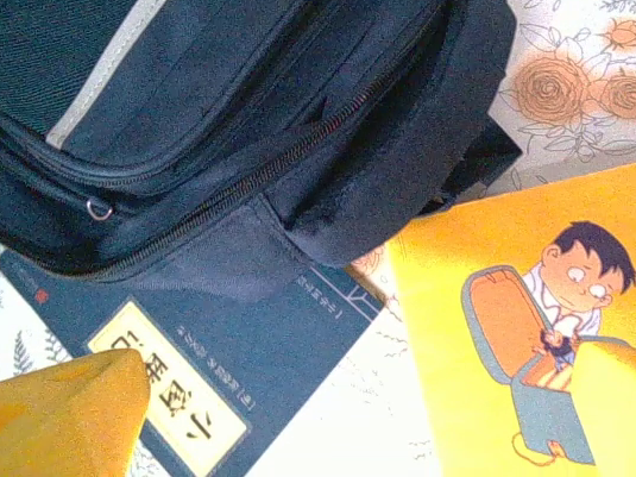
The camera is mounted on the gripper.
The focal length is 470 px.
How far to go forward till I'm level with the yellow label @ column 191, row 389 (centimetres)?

9.7 cm

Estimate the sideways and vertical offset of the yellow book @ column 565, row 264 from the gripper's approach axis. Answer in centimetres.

10.1 cm to the right, 5.4 cm down

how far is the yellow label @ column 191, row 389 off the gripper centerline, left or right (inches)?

3.2 in to the left

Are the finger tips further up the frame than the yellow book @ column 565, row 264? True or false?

false

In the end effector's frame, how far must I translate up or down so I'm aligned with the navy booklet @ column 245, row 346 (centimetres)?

9.8 cm down

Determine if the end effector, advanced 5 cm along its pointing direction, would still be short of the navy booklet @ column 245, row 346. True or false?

true

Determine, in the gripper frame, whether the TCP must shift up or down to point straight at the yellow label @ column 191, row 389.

down

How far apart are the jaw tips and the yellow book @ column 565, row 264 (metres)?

0.163 m

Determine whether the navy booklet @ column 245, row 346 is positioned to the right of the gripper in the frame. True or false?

false

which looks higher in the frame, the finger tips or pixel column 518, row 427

the finger tips

